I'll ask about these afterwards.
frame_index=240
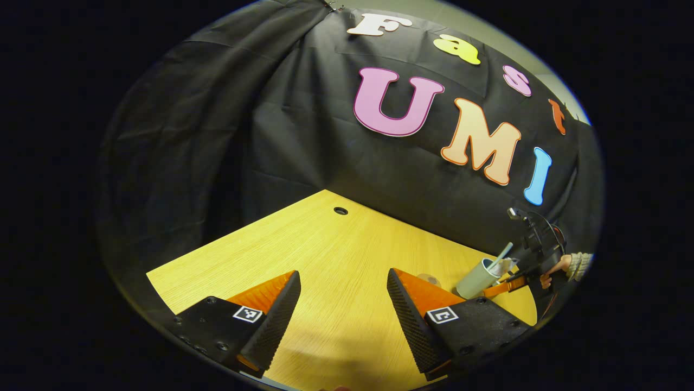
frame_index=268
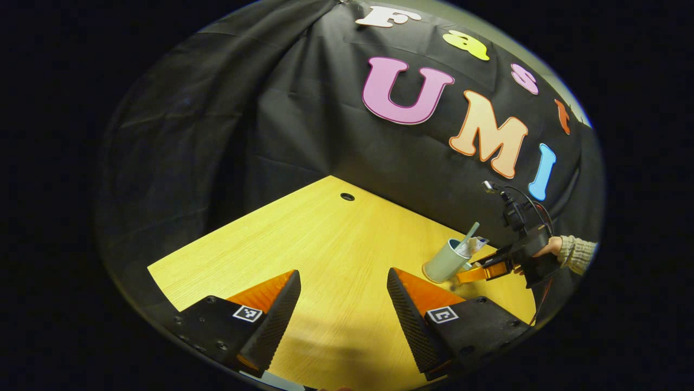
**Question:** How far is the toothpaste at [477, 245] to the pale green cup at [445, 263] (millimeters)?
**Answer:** ~85 millimeters

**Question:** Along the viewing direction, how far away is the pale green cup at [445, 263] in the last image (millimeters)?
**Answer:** ~315 millimeters

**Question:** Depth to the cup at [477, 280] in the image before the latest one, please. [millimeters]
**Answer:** ~280 millimeters

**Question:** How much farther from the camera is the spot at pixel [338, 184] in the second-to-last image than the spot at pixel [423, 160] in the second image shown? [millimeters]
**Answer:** 132 millimeters

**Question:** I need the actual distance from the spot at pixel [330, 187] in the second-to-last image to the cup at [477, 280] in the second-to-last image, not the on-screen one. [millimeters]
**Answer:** ~652 millimeters

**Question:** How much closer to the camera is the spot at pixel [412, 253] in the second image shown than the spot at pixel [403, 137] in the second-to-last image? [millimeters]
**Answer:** 166 millimeters

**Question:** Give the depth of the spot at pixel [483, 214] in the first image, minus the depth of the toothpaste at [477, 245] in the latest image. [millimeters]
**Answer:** 280 millimeters

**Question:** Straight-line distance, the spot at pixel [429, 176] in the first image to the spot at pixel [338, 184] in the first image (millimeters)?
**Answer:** ~367 millimeters

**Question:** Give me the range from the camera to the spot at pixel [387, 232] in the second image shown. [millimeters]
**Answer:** ~476 millimeters

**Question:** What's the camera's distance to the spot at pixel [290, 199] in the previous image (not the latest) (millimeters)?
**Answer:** ~747 millimeters

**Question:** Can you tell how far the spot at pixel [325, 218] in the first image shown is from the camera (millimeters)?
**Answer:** ~543 millimeters

